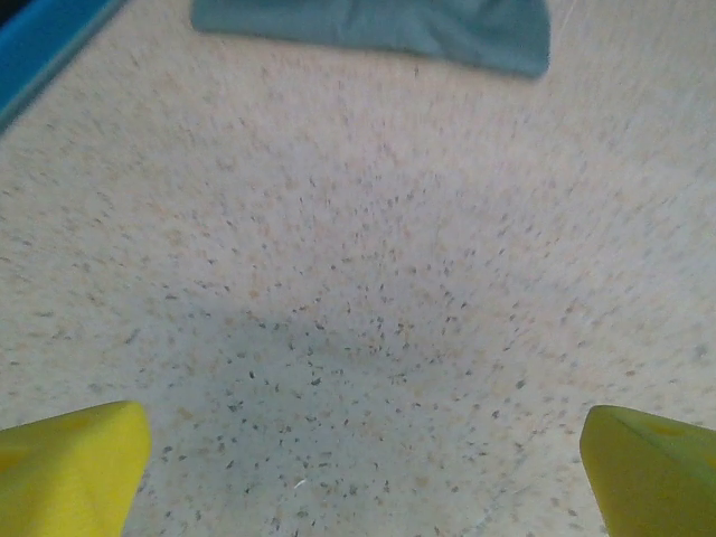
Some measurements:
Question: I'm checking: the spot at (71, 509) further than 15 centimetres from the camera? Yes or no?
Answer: No.

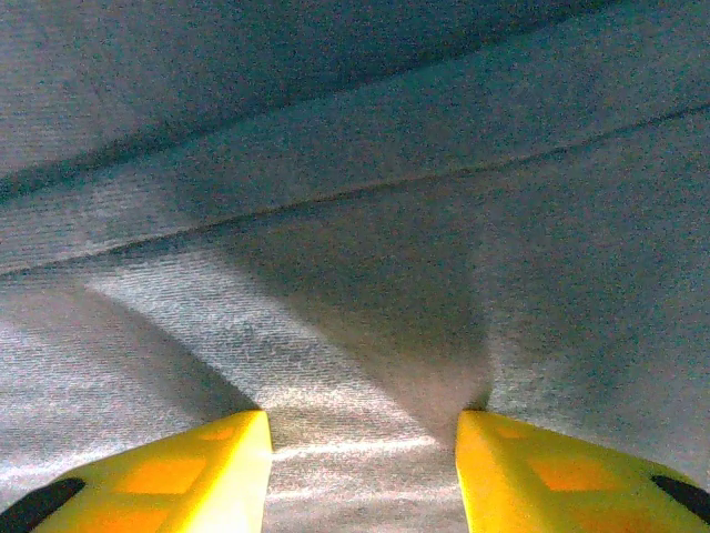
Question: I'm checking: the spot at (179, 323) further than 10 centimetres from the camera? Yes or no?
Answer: No.

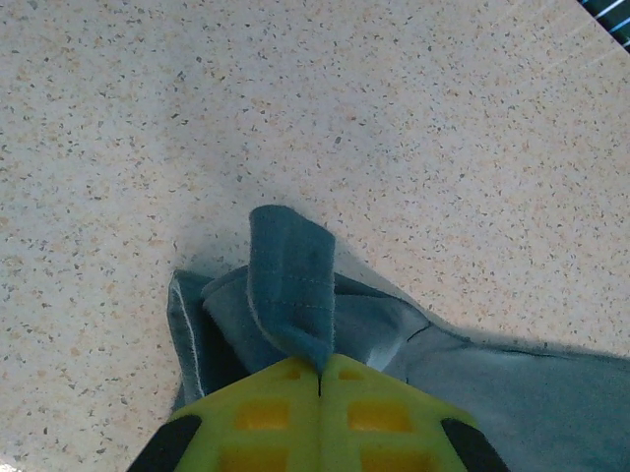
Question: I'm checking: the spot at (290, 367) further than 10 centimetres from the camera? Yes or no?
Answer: No.

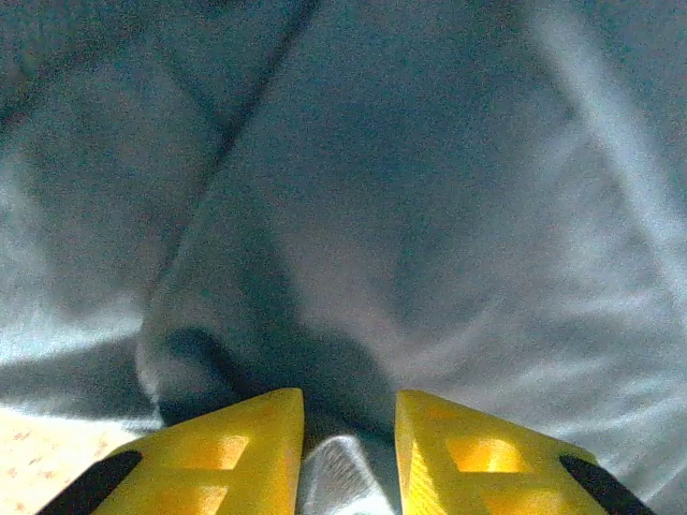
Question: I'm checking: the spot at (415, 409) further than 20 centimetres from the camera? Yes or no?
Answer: No.

